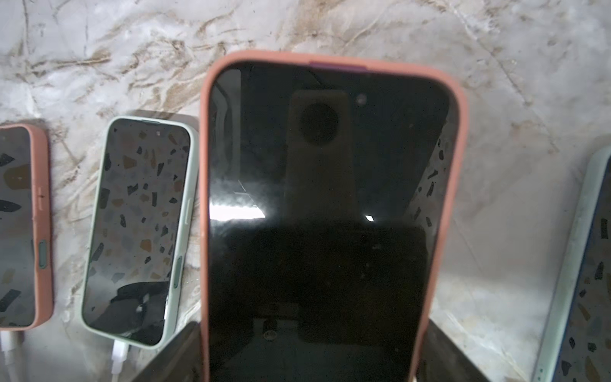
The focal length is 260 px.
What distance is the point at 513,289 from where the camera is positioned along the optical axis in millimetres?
152

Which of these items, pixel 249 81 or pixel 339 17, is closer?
pixel 249 81

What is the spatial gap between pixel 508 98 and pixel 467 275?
0.344 ft

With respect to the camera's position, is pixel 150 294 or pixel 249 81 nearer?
pixel 249 81

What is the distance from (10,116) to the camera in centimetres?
22.5

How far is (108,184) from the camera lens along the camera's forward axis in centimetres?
19.3

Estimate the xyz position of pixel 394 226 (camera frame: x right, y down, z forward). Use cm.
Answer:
(2.7, 1.0, 7.8)

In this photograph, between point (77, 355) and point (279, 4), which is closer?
point (279, 4)

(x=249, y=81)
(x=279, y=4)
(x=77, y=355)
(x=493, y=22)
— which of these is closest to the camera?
(x=249, y=81)

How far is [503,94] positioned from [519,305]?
0.391 ft

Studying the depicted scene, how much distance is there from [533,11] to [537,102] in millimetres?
53

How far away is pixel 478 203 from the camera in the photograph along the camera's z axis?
157 mm

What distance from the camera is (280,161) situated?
0.250 ft

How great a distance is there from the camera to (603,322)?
13.5cm

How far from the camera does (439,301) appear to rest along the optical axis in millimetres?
159

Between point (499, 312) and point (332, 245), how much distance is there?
0.141 metres

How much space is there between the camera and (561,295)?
143 millimetres

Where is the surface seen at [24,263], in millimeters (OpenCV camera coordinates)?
(-216, 52, 204)

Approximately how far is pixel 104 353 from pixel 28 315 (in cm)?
6.4

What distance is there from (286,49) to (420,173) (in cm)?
14.7

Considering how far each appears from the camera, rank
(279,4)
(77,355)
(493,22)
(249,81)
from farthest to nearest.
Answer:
(77,355), (279,4), (493,22), (249,81)

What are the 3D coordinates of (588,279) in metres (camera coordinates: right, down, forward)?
(0.153, 0.045, 0.137)

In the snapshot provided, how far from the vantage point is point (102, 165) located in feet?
0.635
